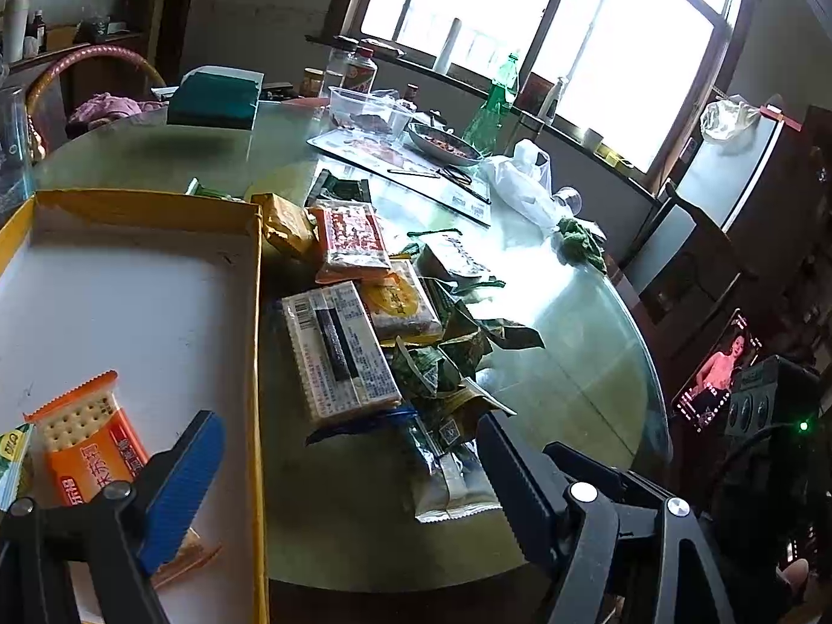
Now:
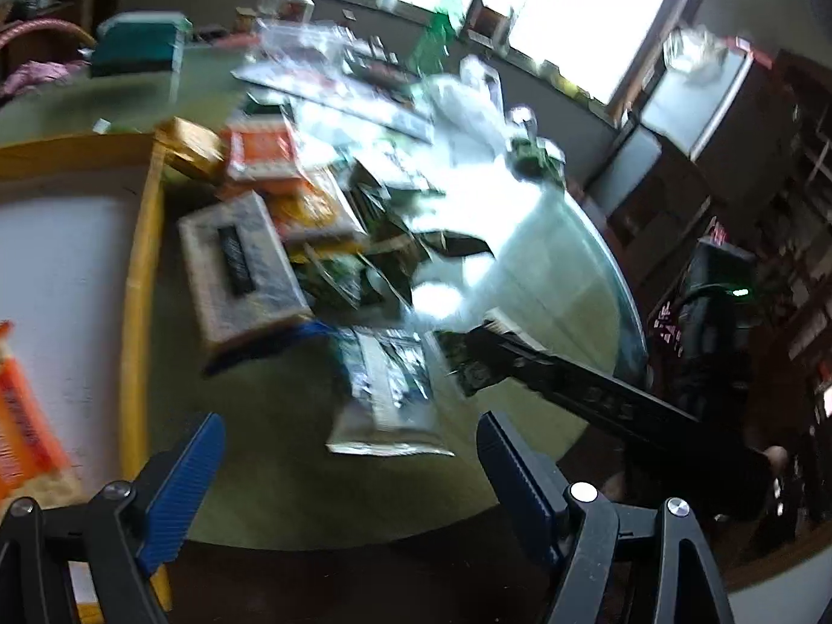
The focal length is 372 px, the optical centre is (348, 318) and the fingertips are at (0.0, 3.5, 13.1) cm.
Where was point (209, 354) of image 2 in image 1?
[313, 427]
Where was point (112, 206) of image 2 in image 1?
[209, 271]
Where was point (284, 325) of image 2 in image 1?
[380, 408]
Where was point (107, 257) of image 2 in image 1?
[208, 322]
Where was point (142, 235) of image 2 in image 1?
[254, 311]
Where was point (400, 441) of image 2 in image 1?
[466, 504]
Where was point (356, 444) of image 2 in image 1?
[437, 513]
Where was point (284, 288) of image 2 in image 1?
[381, 375]
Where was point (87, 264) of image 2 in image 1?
[189, 327]
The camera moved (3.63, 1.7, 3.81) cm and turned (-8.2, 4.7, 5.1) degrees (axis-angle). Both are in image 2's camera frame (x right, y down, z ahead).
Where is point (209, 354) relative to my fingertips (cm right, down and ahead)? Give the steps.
In image 1: (313, 427)
Lens distortion: too large to triangulate
Depth by eye ≈ 17.6 cm
Right of the camera ≈ -7.0 cm
Down from the camera ≈ 1.8 cm
From the fingertips = (right, down, depth) - fingertips = (-7.0, 1.8, 17.6) - (0.0, 3.5, 13.1) = (-7.0, -1.7, 4.5) cm
If I closed now, would that point be between the fingertips? no
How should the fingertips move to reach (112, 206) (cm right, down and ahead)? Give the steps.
In image 1: (209, 271)
Lens distortion: too large to triangulate
Depth by eye ≈ 23.0 cm
Right of the camera ≈ -17.8 cm
Down from the camera ≈ -8.4 cm
From the fingertips = (right, down, depth) - fingertips = (-17.8, -8.4, 23.0) - (0.0, 3.5, 13.1) = (-17.8, -11.9, 9.9) cm
If I closed now, would that point be between the fingertips? no
